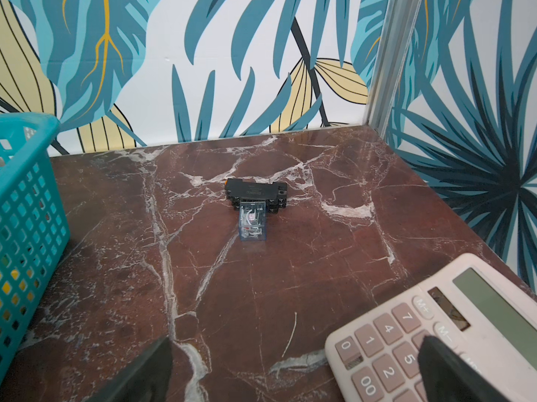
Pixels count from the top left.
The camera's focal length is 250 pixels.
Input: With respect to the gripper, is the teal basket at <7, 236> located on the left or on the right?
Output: left
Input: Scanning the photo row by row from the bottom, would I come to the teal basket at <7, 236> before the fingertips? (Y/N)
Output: N
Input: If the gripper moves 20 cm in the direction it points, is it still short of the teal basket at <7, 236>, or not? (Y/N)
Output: N
